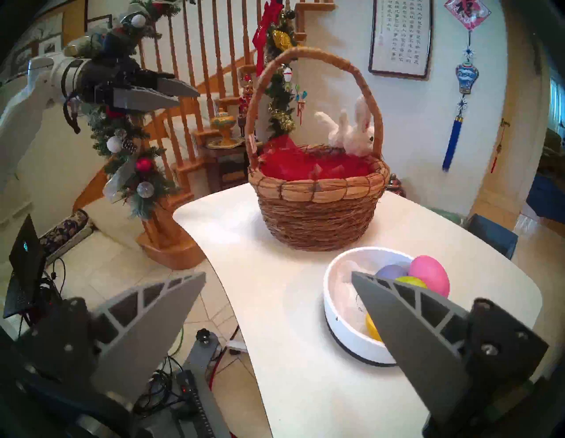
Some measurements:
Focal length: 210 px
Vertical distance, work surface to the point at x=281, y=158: 10.8 cm
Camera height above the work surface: 24.1 cm
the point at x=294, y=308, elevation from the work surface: 0.0 cm
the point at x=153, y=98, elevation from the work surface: 23.9 cm
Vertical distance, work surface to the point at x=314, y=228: 5.4 cm
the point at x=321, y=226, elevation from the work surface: 5.7 cm
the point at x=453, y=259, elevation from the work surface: 0.0 cm
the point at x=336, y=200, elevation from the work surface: 10.6 cm
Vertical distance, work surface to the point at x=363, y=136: 15.8 cm
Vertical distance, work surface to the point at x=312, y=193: 11.5 cm
